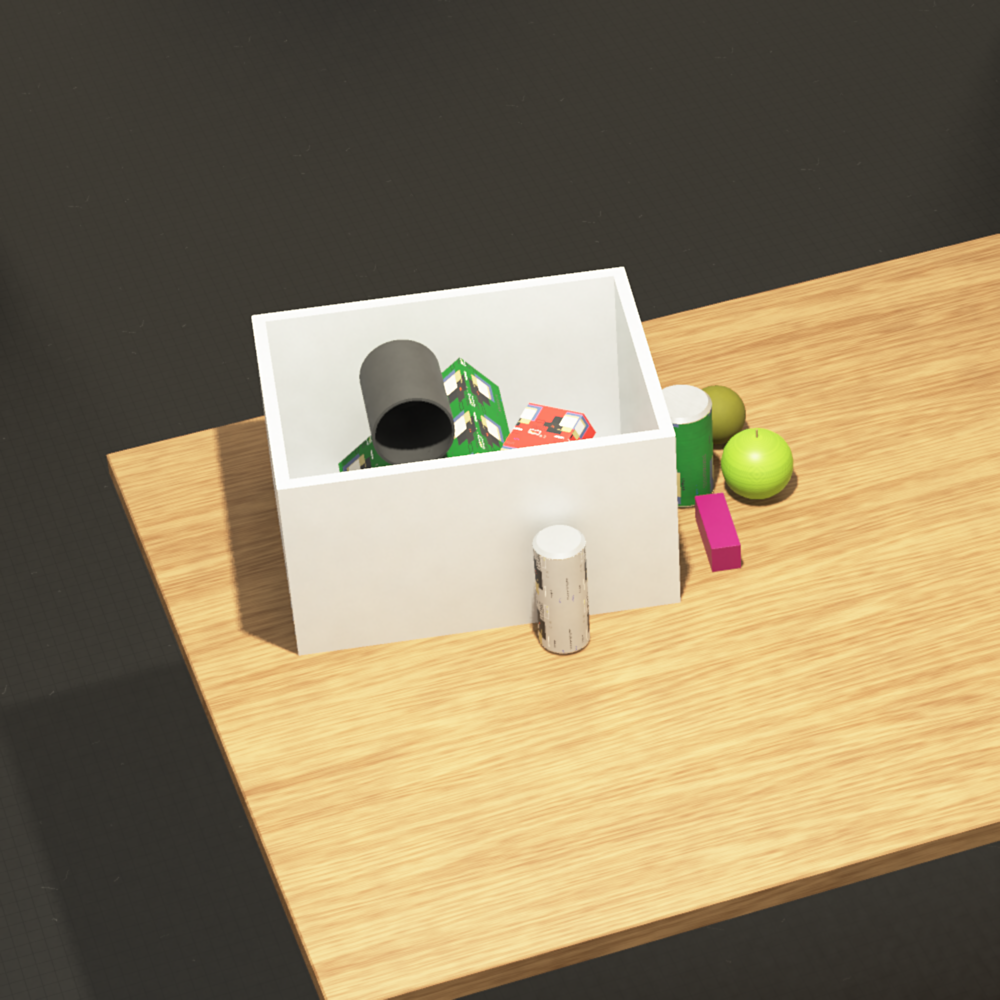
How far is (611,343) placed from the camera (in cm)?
357.3

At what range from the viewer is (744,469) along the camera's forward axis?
3.515m

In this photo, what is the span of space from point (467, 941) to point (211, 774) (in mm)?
1137

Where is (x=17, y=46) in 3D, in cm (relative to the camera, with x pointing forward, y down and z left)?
(558.0, -76.7, 81.6)

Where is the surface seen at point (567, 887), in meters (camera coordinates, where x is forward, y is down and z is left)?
(3.124, 0.367, -0.064)

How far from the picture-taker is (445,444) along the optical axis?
3354 millimetres

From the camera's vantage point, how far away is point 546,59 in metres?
5.449

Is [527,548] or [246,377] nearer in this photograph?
[527,548]

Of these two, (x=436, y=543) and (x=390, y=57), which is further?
(x=390, y=57)

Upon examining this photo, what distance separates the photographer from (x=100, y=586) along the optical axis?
4462mm

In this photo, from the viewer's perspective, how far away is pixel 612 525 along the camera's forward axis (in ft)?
11.013

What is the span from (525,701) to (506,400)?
1.356 ft

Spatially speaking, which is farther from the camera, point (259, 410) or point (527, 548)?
point (259, 410)

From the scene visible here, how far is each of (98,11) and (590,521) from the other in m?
2.581

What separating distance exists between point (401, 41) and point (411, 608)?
7.573 feet

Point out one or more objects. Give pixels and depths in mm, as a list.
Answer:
- mug [406,403]: 3441 mm
- block [717,532]: 3468 mm

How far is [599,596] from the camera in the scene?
341.3 centimetres

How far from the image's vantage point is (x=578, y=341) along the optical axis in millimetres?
3565
